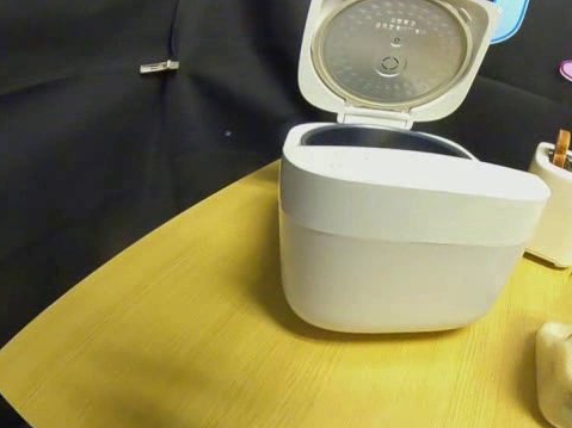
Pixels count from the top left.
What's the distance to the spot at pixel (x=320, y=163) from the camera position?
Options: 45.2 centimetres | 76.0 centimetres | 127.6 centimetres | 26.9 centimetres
26.9 centimetres
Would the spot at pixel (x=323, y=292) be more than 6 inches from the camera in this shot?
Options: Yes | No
Yes
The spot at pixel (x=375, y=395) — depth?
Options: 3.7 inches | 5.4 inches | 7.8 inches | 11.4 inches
11.4 inches
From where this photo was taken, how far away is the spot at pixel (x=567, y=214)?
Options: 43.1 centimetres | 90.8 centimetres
43.1 centimetres
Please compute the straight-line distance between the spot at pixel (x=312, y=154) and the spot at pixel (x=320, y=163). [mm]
17 millimetres
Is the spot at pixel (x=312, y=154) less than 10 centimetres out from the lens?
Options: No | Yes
No
